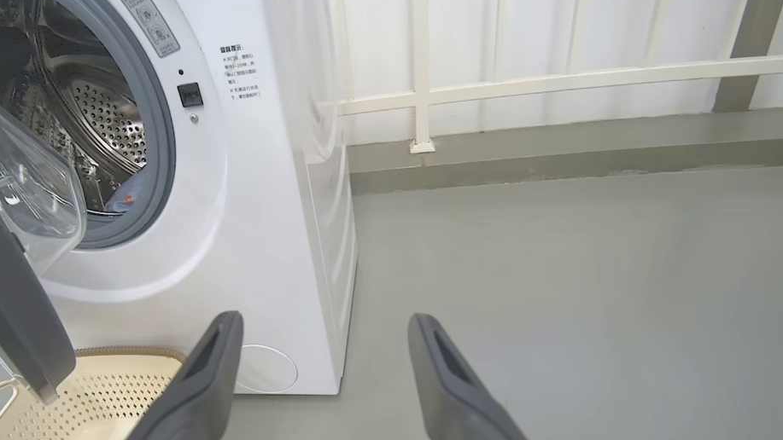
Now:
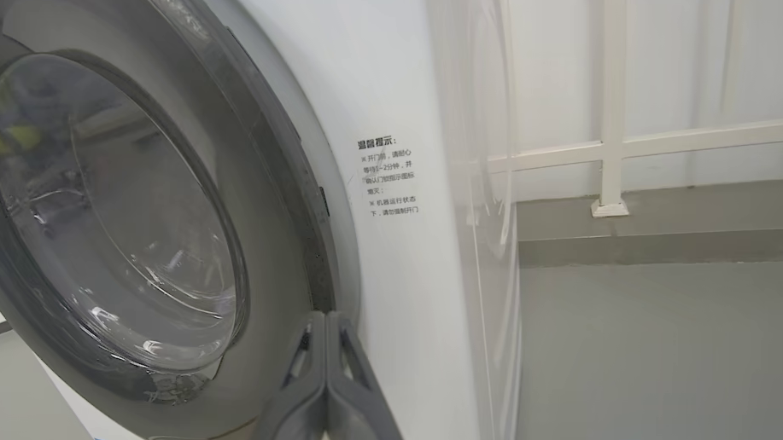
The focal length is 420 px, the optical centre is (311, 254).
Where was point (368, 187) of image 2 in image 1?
[228, 79]
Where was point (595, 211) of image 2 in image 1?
[412, 148]
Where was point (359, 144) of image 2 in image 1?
[221, 49]
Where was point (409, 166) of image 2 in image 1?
[252, 65]
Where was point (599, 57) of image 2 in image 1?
[411, 23]
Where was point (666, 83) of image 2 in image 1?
[459, 48]
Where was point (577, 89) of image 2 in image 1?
[397, 48]
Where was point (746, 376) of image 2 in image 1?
[500, 251]
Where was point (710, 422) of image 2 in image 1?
[475, 279]
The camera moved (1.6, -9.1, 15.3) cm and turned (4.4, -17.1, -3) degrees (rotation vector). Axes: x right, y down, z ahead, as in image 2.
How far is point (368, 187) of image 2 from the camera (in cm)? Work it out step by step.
Match in image 1: (228, 79)
Lens distortion: small
With the camera's turn undone = (228, 79) rotated by (-4.4, 17.1, 3) degrees = (363, 117)
Parallax in y = 117 - 187 = -70 px
Pixels from centre = 117 - 254 = -137 px
Depth = (focal length × move down - pixels from centre × move ahead) / parallax = (420 × (-9.1) - (-137) × 15.3) / (-70) = (-3822 - (-2096.1)) / (-70) = -1725.9 / (-70) = 24.7 cm
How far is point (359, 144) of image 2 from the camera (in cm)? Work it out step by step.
Match in image 1: (221, 49)
Lens distortion: small
With the camera's turn undone = (221, 49) rotated by (-4.4, 17.1, 3) degrees = (358, 89)
Parallax in y = 89 - 144 = -55 px
Pixels from centre = 89 - 254 = -165 px
Depth = (focal length × move down - pixels from centre × move ahead) / parallax = (420 × (-9.1) - (-165) × 15.3) / (-55) = (-3822 - (-2524.5)) / (-55) = -1297.5 / (-55) = 23.6 cm
